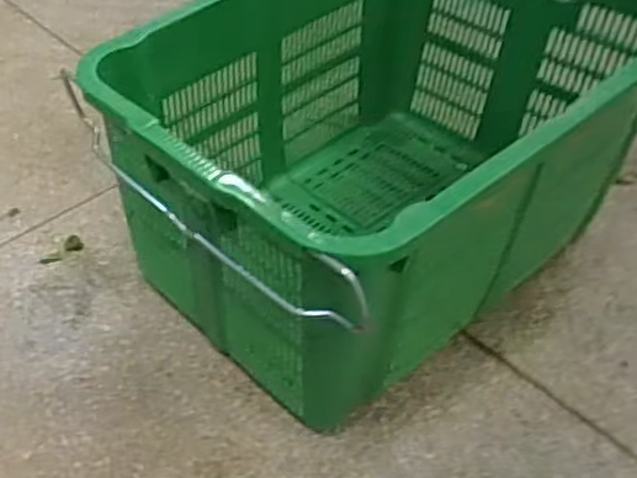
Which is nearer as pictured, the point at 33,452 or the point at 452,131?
the point at 33,452

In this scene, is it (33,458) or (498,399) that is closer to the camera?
(33,458)

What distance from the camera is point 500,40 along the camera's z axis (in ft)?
4.362

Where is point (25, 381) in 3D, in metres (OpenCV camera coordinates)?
(-0.395, 0.194, 1.023)

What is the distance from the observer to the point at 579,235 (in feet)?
4.292

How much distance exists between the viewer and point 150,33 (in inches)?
39.57

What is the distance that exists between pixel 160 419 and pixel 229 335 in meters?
0.140

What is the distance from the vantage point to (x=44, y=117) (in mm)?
1473

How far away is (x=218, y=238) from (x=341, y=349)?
18.0 cm

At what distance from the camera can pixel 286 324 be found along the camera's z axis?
0.868m

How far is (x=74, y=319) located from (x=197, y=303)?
0.639 feet

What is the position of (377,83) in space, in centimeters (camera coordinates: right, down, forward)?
(9.5, -26.8, 141.6)

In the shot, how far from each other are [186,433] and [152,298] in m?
0.231

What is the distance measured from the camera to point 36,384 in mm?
1021

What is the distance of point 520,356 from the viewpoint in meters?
1.127

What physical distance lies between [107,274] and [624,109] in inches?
28.90

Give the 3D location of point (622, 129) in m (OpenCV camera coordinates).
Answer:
(0.384, -0.142, 1.140)

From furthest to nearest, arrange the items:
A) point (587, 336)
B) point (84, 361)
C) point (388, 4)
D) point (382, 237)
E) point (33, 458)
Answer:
1. point (388, 4)
2. point (587, 336)
3. point (84, 361)
4. point (33, 458)
5. point (382, 237)

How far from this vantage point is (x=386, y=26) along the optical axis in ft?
4.398

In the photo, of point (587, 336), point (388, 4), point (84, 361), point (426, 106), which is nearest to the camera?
point (84, 361)

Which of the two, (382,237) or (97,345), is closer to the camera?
(382,237)

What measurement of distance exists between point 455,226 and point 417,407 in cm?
25.3

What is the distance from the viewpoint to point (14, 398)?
100.2 cm
